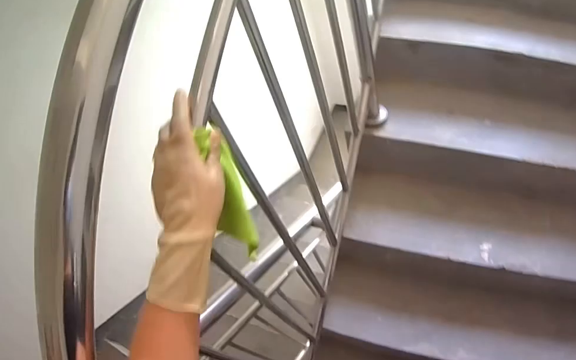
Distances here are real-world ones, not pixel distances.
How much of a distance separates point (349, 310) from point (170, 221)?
0.901 metres

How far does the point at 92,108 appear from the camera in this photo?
10.09 inches

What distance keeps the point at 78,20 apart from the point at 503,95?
1.032m

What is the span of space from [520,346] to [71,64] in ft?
3.888

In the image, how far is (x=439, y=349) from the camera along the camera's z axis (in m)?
0.939

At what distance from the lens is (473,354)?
89.3 cm

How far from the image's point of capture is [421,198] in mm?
1008

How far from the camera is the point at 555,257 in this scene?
2.656ft

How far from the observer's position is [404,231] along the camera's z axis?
1.022 meters

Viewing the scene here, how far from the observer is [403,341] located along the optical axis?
39.49 inches

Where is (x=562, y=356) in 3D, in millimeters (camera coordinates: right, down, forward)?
(801, 546, 750)

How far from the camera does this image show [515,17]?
0.963 meters

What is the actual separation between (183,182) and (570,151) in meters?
1.025

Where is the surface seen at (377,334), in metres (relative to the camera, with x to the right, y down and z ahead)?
(0.274, 0.488, 1.038)

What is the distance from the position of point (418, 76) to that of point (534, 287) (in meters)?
0.730

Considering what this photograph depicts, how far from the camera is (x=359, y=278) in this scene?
1.097m

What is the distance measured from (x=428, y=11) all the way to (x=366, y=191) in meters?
0.657

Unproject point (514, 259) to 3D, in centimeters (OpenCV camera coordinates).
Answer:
(63.6, 23.3, 86.2)
